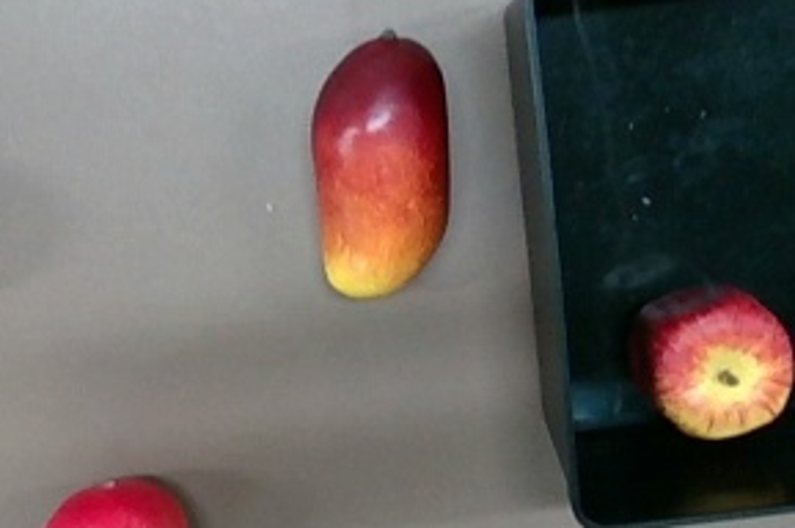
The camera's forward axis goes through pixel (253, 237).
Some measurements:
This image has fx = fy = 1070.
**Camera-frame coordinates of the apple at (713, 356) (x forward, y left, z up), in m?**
(0.469, -0.203, -0.052)

